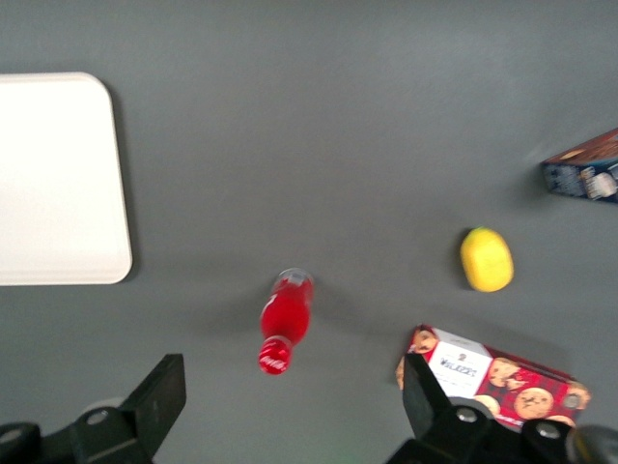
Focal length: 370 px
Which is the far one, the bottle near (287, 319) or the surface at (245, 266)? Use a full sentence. Of the bottle near (287, 319) and the surface at (245, 266), the one with the larger depth is the surface at (245, 266).
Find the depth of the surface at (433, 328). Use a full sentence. The camera's distance to the surface at (433, 328) comes out to 20.2 inches.
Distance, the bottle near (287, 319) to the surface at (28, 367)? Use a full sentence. Going straight from the bottle near (287, 319) to the surface at (28, 367) covers 17.2 inches.
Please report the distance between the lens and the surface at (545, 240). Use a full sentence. From the lens, the surface at (545, 240) is about 19.1 inches away.
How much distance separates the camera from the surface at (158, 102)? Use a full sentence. The camera is separated from the surface at (158, 102) by 18.1 inches.
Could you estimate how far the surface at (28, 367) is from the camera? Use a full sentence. Looking through the camera, the surface at (28, 367) is about 21.2 inches away.
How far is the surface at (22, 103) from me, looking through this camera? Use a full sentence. The z-distance from the camera to the surface at (22, 103) is 18.1 inches.
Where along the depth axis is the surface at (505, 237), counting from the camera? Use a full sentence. The camera is separated from the surface at (505, 237) by 19.2 inches.
